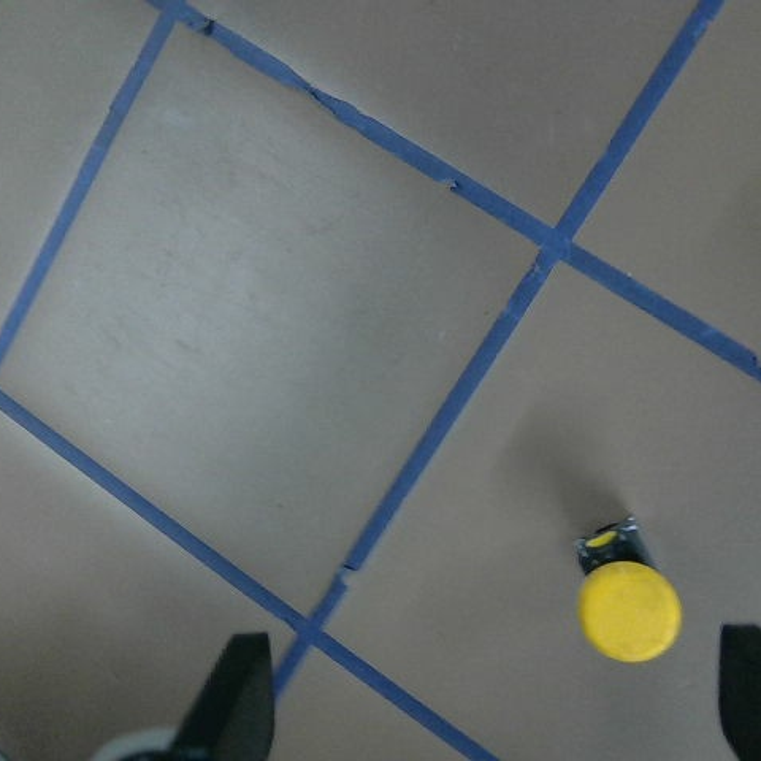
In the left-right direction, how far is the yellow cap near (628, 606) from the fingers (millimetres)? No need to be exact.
61 millimetres to the right
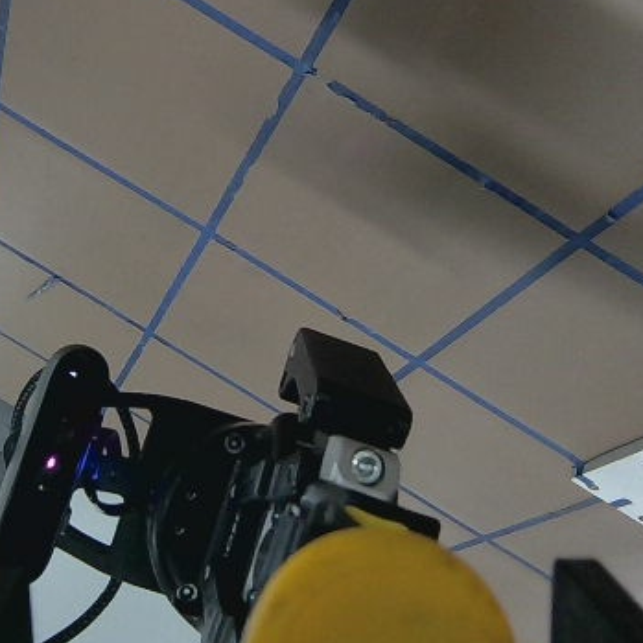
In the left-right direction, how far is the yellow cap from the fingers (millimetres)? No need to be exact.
10 millimetres to the right
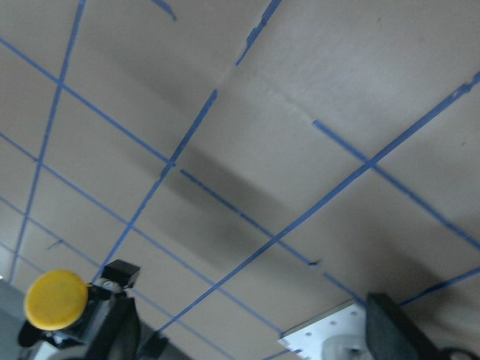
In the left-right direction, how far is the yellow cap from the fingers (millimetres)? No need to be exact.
167 millimetres to the left
